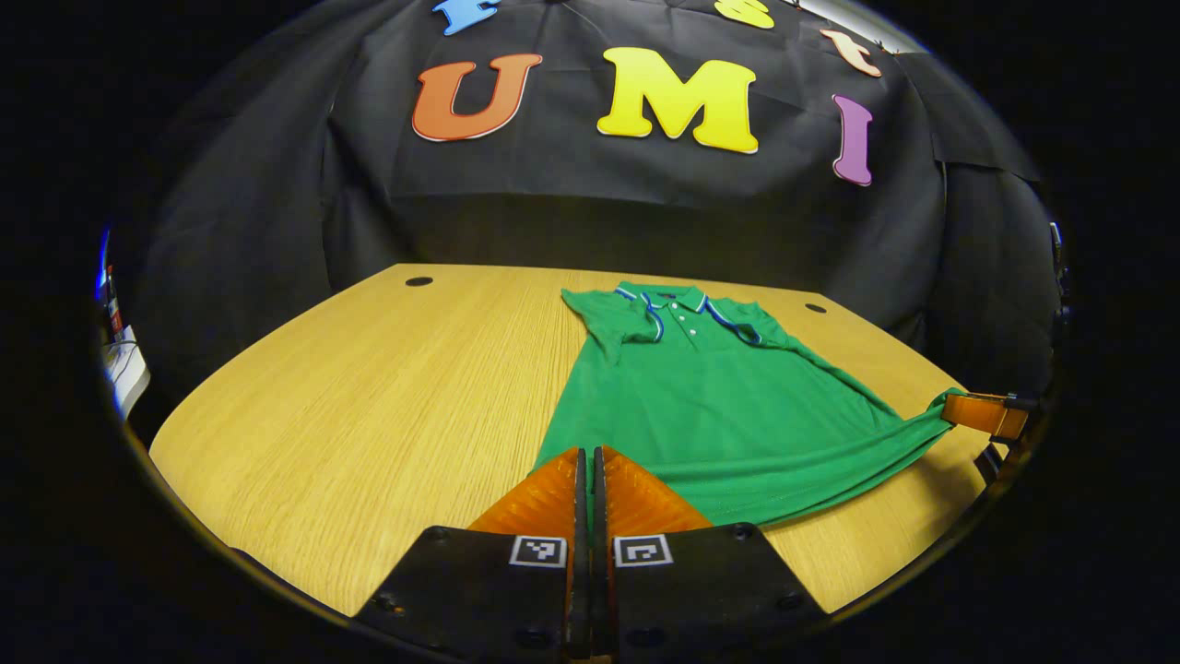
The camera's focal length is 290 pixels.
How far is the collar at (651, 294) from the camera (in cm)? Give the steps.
Real span ≈ 15.5 cm
Opposite edges: (616, 291), (705, 300)
Span in pixels = √((705 − 616)² + (300 − 291)²) = 89 px
Depth = focal length × real span ÷ span in pixels = 290 × 15.5 ÷ 89 = 50.5 cm
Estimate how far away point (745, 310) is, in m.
0.46
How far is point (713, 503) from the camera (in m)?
0.14
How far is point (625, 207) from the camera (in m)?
0.57
